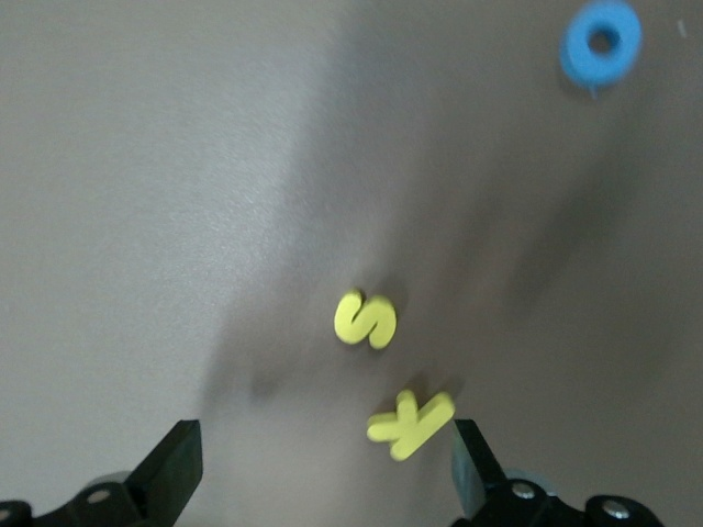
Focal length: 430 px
[request] Which sits further from the lens, point column 272, row 334 or point column 456, row 29?
[reply] Point column 272, row 334 lies farther out.
[request] Find the real distance, not the image one, between point column 272, row 334 and point column 493, row 258. In m, please.
[reply] About 0.095 meters apart.
[request] Please tell me the depth of point column 268, row 45 as seen from the camera. In m, please.
[reply] Roughly 0.155 meters.
[request] Say the depth of point column 493, row 258. In m, please.
[reply] I'd say 0.169 meters.
[request] Compute the depth of point column 15, row 214 in camera coordinates. In m, please.
[reply] I'd estimate 0.170 meters.
[request] How far are point column 15, row 214 and point column 268, row 45 from each other in m?
[reply] Close to 0.122 meters.
